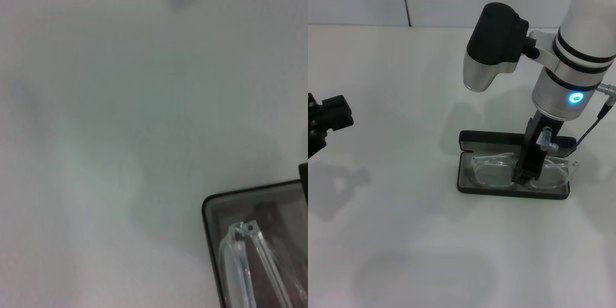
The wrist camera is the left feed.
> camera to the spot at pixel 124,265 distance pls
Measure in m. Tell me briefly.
About 0.229 meters from the camera.
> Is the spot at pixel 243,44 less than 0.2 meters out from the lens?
no
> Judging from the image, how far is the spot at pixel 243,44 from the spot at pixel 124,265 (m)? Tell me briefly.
0.157 meters
